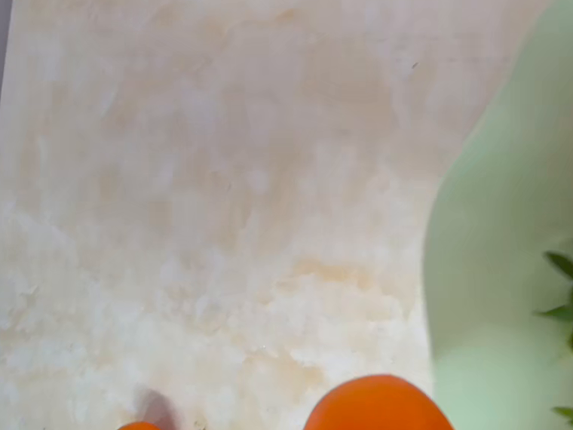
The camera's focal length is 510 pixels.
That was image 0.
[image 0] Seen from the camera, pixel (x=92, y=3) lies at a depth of 0.411 m.
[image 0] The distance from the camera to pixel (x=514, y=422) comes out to 0.141 m.
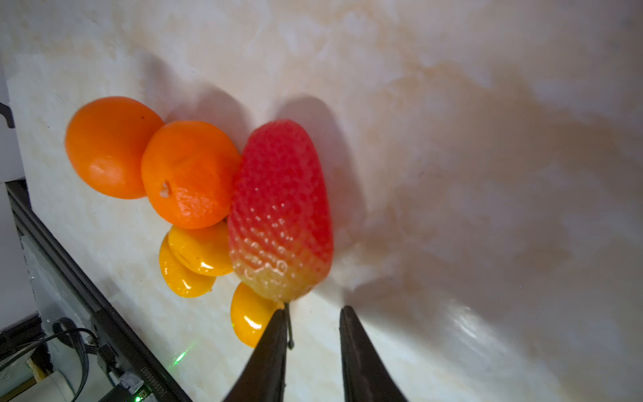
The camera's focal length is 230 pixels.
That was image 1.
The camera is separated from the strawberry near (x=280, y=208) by 0.070 m.
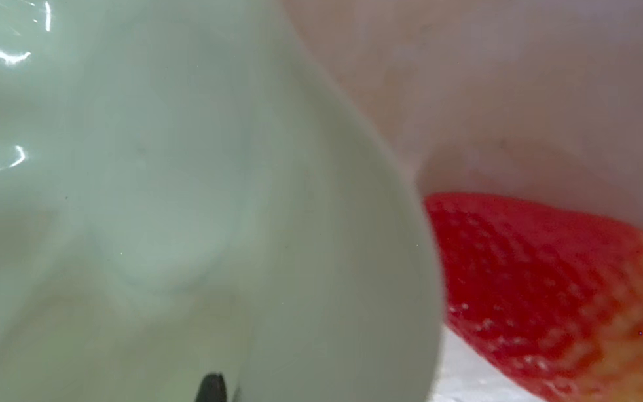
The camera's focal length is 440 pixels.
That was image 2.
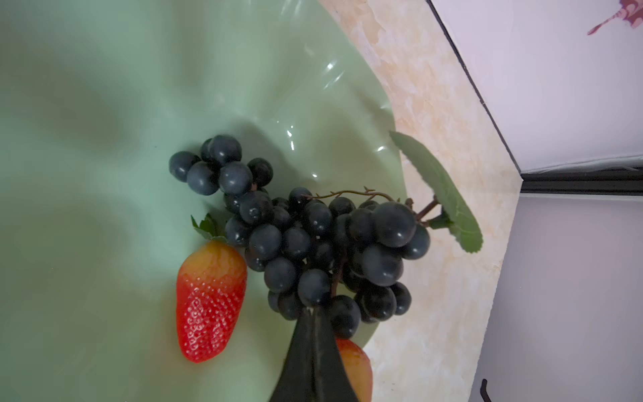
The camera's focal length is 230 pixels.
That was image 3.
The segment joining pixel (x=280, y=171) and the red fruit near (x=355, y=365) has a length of 0.125 m.
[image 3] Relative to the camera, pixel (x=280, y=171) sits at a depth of 0.178 m.
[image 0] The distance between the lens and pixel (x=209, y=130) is 0.322 m.
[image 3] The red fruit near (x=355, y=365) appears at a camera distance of 0.102 m.
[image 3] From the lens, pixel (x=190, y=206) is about 0.150 m away.
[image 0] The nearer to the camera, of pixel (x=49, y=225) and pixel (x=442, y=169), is pixel (x=442, y=169).
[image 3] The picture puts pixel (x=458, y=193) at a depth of 0.121 m.
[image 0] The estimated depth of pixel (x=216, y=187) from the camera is 0.315 m.
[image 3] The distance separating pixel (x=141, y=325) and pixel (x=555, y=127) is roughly 0.603 m.
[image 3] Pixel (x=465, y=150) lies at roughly 0.331 m from the camera.
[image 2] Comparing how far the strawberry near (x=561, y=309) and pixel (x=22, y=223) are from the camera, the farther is pixel (x=22, y=223).
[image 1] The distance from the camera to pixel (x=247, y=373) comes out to 0.063 m.
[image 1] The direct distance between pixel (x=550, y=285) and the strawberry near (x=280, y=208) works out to 0.083 m.
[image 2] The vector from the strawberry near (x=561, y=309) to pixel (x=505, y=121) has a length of 0.044 m.
